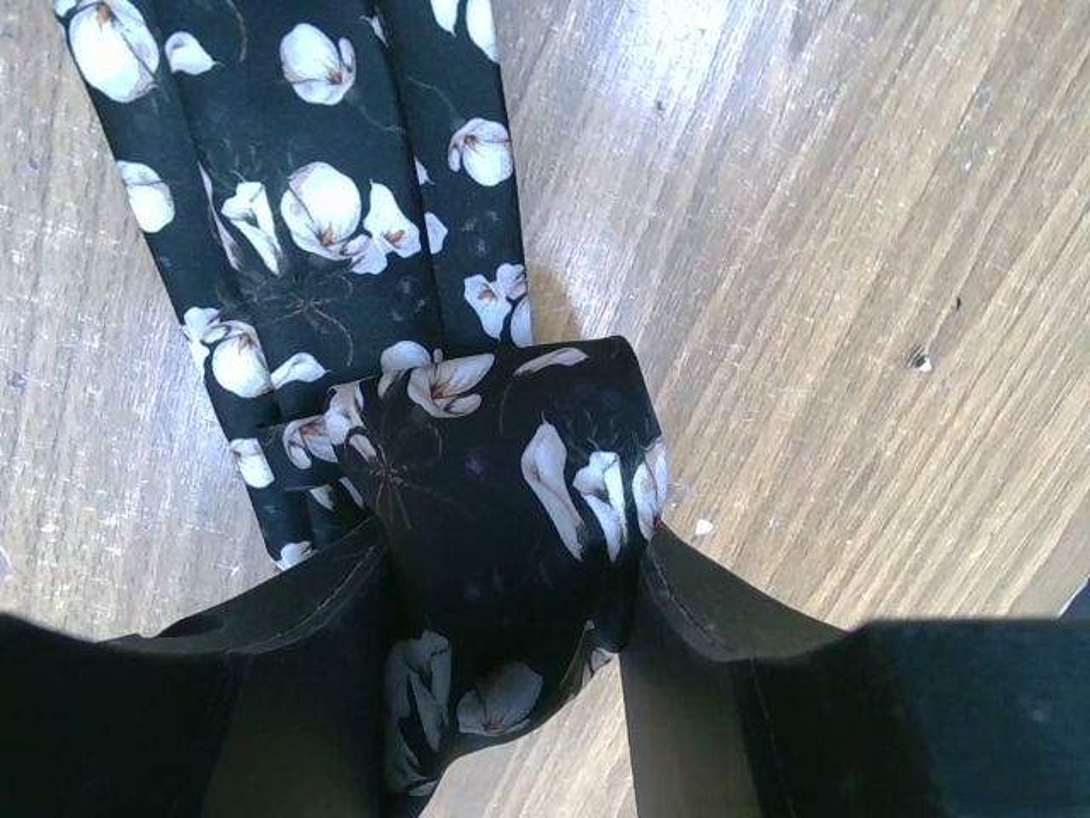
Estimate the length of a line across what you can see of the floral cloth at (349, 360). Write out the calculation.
Physical size ≈ 6.5 cm
Endpoints: (219, 413), (527, 289)
Apparent size = sqrt((527 - 219)^2 + (413 - 289)^2) = 332 px
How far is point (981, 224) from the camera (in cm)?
15.9
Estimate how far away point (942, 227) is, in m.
0.16
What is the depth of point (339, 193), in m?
0.12
